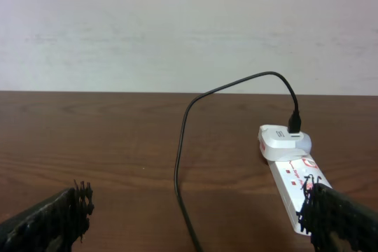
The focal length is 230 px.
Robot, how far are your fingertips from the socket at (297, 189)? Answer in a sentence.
It's 24.2 centimetres.
